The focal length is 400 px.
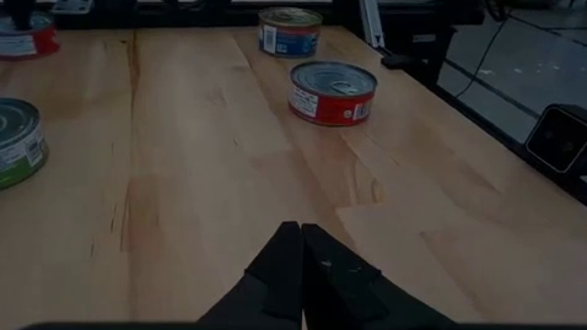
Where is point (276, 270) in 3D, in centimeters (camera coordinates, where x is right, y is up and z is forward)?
(-0.3, -2.0, 7.5)

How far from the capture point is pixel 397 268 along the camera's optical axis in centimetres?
24.2

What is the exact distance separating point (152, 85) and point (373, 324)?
0.410 m

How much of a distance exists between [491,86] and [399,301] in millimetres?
2849

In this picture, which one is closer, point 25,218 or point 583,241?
point 25,218

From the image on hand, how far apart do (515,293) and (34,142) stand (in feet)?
1.084

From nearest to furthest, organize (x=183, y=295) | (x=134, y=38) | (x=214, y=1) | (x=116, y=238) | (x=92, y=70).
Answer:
(x=183, y=295), (x=116, y=238), (x=92, y=70), (x=134, y=38), (x=214, y=1)

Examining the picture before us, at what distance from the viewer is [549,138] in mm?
339

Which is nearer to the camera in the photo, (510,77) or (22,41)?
(22,41)

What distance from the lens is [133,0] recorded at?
568mm

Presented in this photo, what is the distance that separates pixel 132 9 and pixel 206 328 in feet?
2.026

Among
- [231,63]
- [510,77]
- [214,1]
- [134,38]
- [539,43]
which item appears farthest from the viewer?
[539,43]

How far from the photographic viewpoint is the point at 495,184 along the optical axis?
32.8cm

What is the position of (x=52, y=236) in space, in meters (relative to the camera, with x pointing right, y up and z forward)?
(-0.148, -0.044, 0.233)

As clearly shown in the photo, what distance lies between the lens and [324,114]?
0.372m

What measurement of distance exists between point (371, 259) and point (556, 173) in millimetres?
195

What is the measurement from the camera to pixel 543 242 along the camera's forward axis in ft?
0.906

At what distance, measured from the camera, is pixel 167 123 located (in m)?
0.356

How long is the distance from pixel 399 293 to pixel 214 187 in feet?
0.762

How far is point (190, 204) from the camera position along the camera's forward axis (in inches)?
10.62

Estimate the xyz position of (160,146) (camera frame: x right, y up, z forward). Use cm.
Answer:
(-11.1, 1.5, 32.5)

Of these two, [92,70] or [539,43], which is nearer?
[92,70]

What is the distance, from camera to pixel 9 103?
0.293 m
